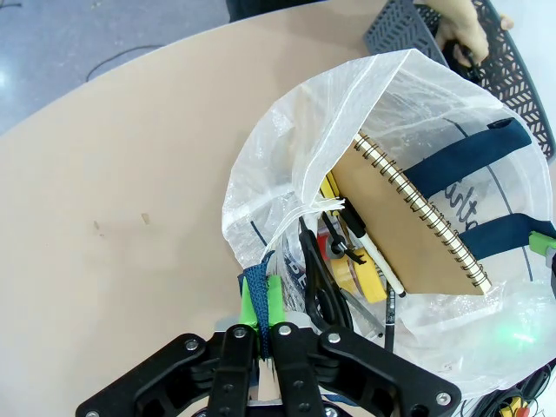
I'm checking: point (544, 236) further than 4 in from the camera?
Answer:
yes
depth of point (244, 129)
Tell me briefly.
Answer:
It's 14.1 in away.
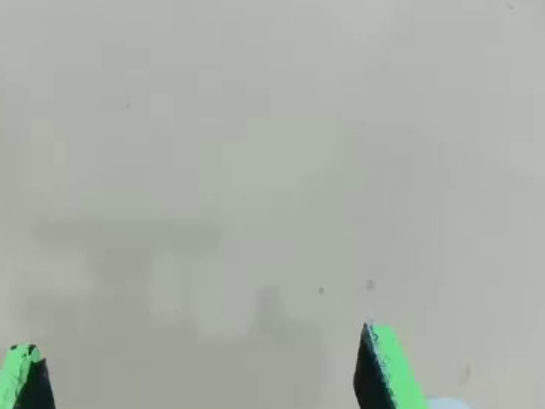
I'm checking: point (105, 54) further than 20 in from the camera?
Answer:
no
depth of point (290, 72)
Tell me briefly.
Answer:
It's 11.1 in away.
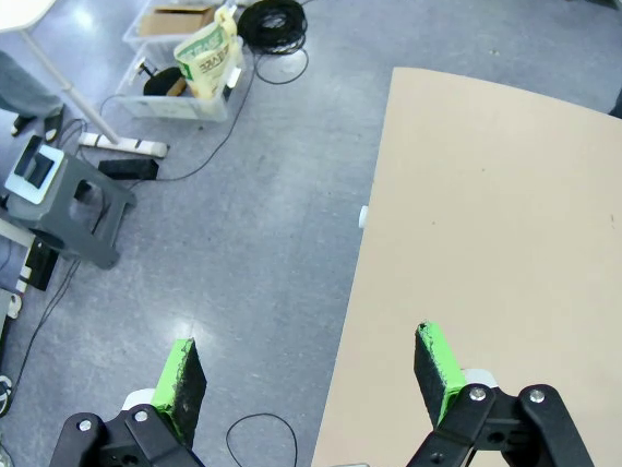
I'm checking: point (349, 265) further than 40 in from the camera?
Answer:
yes
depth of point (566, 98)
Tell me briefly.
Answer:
It's 56.5 in away.
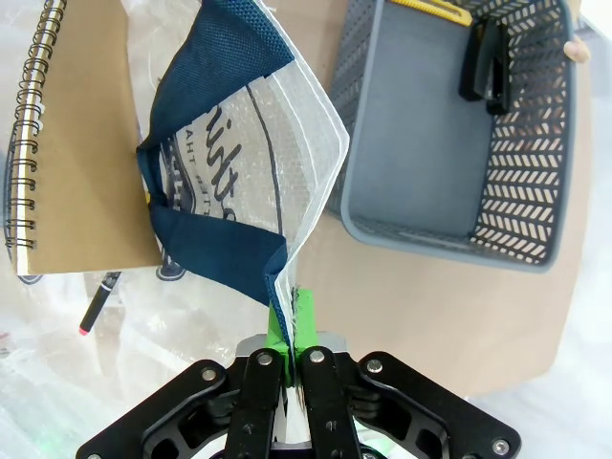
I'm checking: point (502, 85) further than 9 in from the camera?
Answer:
yes
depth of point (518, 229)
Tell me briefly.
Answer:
It's 13.0 in away.
